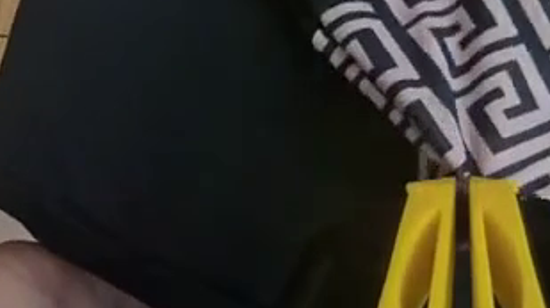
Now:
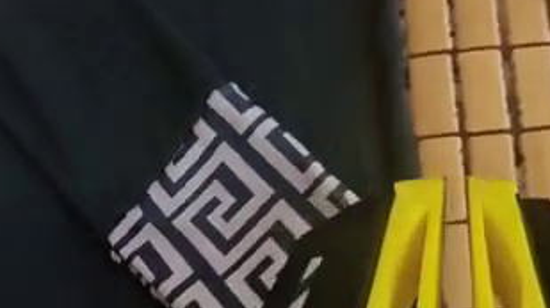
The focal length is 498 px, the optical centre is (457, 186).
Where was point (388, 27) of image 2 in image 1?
out of view
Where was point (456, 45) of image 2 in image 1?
out of view
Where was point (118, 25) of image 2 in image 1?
out of view
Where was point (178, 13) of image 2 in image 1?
out of view
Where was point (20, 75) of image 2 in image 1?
out of view
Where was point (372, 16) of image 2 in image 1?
out of view
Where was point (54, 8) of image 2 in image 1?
out of view
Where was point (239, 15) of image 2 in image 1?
out of view
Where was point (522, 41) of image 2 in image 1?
out of view
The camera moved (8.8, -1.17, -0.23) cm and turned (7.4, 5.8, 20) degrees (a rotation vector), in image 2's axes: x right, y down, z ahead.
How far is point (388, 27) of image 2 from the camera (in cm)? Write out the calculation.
Match in image 1: out of view, so can't triangulate
Depth by eye: about 22.1 cm
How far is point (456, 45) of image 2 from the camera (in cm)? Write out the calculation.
Match in image 1: out of view, so can't triangulate
Depth by eye: about 22.5 cm
